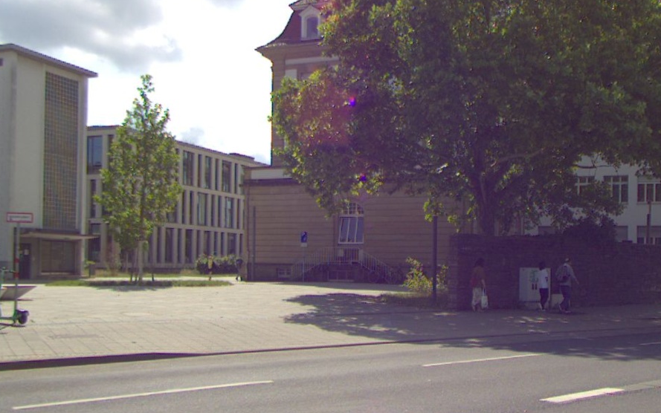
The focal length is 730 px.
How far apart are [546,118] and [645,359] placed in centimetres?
1064

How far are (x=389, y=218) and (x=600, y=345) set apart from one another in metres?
29.2

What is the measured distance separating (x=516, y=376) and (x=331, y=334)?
6477mm

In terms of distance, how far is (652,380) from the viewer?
8.97 m

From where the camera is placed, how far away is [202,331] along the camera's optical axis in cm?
1496

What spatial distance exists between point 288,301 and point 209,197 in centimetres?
5966

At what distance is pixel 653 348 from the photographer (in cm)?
1259

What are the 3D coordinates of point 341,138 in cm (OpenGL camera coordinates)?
(42, 223, -2524)

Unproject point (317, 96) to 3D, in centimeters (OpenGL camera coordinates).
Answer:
(-36, 325, -2286)

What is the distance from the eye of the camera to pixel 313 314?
18.8 m

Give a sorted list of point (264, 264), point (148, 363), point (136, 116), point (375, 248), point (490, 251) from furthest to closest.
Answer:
point (264, 264)
point (375, 248)
point (136, 116)
point (490, 251)
point (148, 363)

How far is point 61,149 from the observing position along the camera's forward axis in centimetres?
4762

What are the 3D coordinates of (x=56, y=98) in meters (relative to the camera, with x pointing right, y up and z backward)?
(-17.05, 6.46, -47.56)

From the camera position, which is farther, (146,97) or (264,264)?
(264,264)

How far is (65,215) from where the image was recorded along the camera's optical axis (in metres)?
47.6

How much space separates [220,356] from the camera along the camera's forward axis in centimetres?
1199

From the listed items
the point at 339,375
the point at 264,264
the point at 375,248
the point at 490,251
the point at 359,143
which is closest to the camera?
the point at 339,375

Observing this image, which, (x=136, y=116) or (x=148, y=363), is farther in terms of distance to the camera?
(x=136, y=116)

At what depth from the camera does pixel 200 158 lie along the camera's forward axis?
3129 inches

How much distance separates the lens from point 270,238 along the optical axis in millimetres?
45733

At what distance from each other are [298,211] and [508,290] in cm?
2258

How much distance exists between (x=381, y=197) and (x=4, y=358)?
32590 mm

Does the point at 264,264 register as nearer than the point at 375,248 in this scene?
No
